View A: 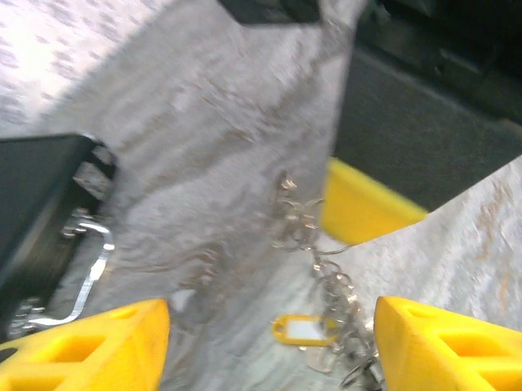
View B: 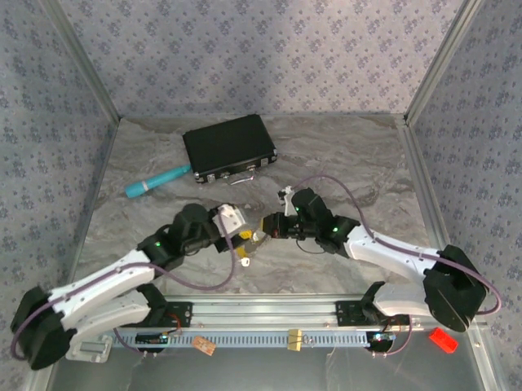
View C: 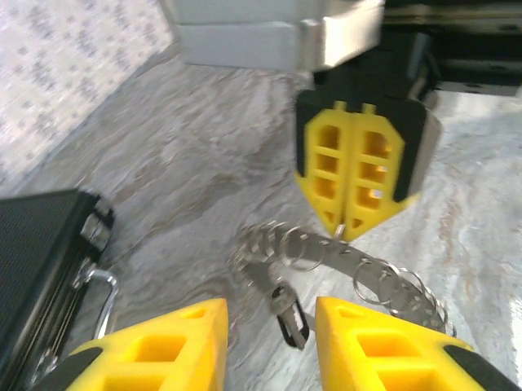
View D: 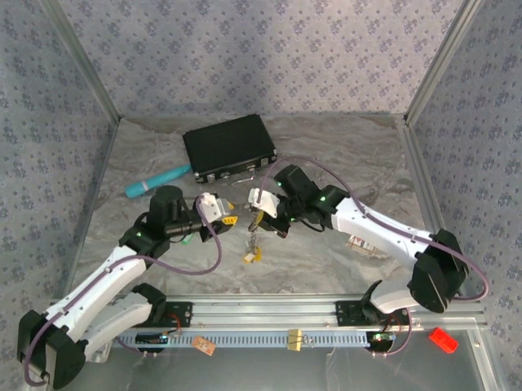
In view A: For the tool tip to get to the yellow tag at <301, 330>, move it 2.6 centimeters right, 12.5 centimeters down and 10.6 centimeters forward.
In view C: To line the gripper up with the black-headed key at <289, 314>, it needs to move 1.6 centimeters right.
